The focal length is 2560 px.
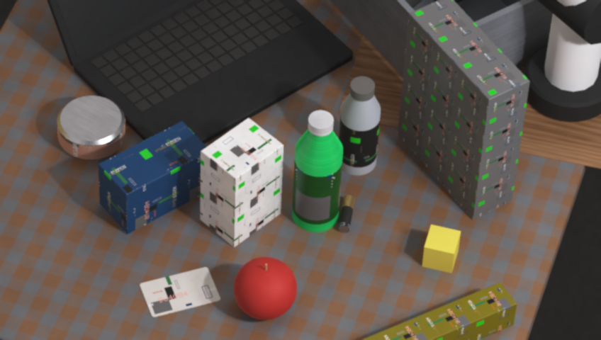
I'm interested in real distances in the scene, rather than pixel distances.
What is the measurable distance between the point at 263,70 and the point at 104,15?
0.217 metres

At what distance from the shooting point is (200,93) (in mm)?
3271

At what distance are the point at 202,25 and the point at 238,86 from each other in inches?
4.66

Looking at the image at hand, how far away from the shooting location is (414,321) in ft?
9.849

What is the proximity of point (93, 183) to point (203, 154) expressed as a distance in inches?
7.70

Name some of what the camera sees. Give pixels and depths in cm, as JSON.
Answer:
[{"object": "bottle", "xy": [317, 175], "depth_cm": 306.0}, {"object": "laptop", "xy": [195, 57], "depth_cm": 331.2}]

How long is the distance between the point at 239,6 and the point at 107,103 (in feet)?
0.854

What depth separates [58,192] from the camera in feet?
10.397

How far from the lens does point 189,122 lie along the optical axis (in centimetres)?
323.7

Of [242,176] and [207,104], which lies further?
[207,104]

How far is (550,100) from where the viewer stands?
3254mm

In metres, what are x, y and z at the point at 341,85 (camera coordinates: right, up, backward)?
(0.054, 0.109, -3.305)

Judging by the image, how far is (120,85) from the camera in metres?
3.274

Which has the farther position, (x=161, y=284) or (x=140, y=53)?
(x=140, y=53)

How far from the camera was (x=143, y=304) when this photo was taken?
10.033 feet

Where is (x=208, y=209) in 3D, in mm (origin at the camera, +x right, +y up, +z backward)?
(-113, -48, -3117)

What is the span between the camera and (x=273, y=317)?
9.918ft
